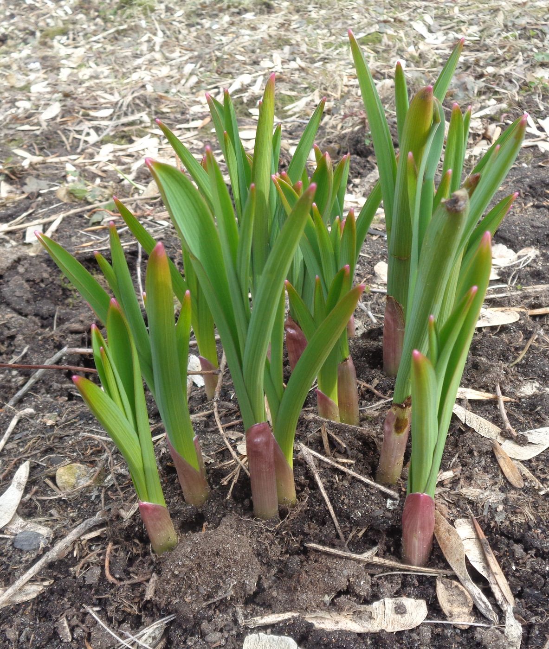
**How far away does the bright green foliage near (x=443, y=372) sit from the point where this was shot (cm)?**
26.9 centimeters

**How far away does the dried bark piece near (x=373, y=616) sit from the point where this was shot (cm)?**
30.0 centimeters

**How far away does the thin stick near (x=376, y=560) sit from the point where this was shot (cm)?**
31.3 centimeters

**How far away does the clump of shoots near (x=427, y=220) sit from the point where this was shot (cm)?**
29.7 centimeters

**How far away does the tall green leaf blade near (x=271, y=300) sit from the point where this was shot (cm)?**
26.4 centimeters

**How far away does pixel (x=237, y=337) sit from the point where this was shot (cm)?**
29.1 centimeters

